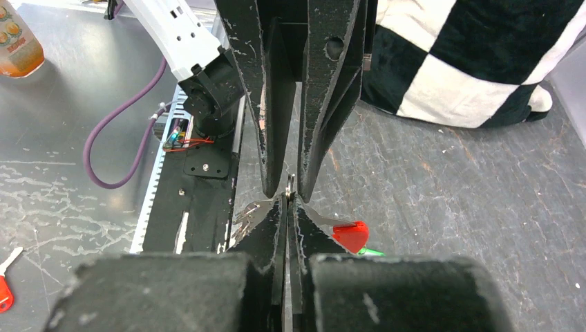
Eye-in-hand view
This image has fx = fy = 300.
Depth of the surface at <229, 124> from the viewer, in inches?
~19.4 inches

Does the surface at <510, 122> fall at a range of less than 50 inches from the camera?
Yes

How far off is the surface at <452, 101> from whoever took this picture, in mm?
~511 millimeters

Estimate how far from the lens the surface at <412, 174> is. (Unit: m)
~0.526 meters

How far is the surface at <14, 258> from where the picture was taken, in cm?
~38.0 centimeters

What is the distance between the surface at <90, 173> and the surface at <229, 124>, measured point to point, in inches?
~8.2 inches

